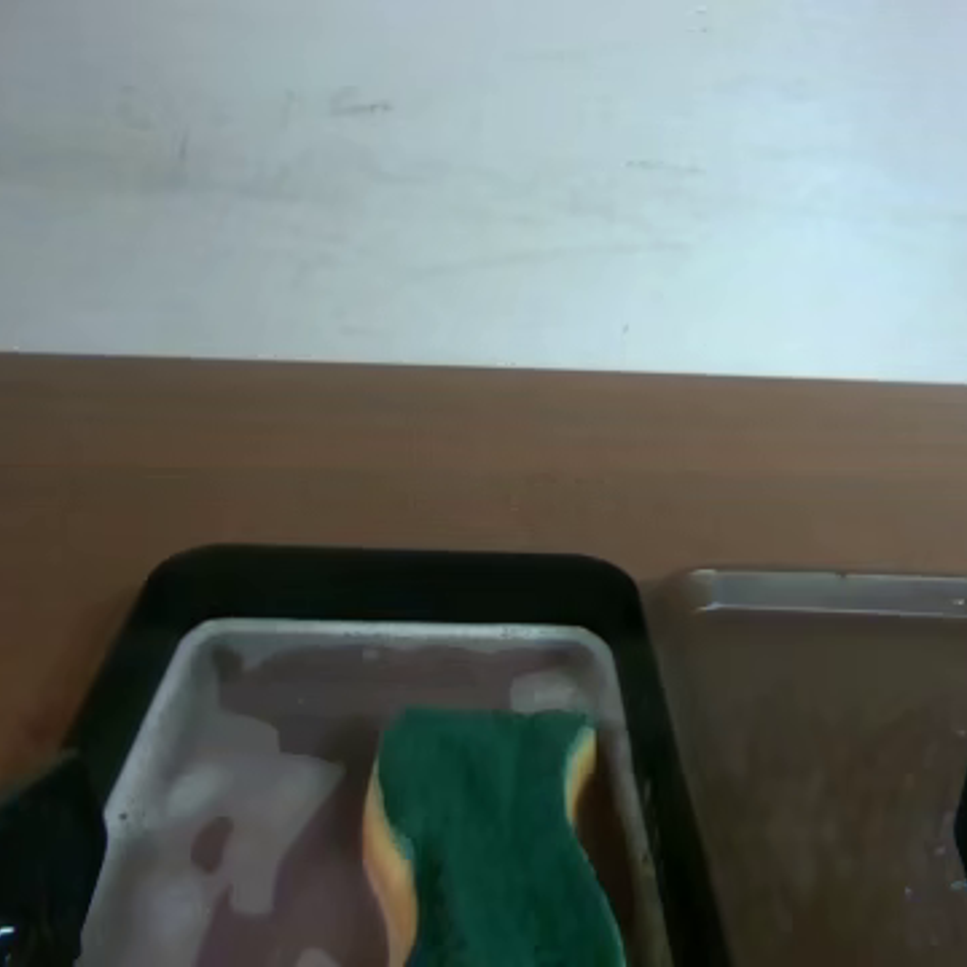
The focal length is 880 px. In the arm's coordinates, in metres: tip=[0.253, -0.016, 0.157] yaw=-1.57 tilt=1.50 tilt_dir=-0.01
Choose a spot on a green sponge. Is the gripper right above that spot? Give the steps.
Green sponge: pixel (490, 895)
Where the gripper would land: below the image
Error right in the image ≈ -0.001 m
Error up in the image ≈ 0.079 m
Image right, in the arm's axes = (cos(yaw), sin(yaw)) = (cos(-1.57), sin(-1.57)) = (0.001, -1.000)
Image up, in the arm's axes = (-sin(yaw), cos(yaw)) = (1.000, 0.001)
Move = error right · image right + error up · image up = -0.001 · (0.001, -1.000) + 0.079 · (1.000, 0.001) = (0.079, 0.001) m
Target = tip + move = (0.253, -0.016) + (0.079, 0.001) = (0.332, -0.015) m
Length of the move = √(0.079² + 0.001²) = 0.079 m
Lined up (within 0.02 m)? 0.079 ≥ 0.02, so no
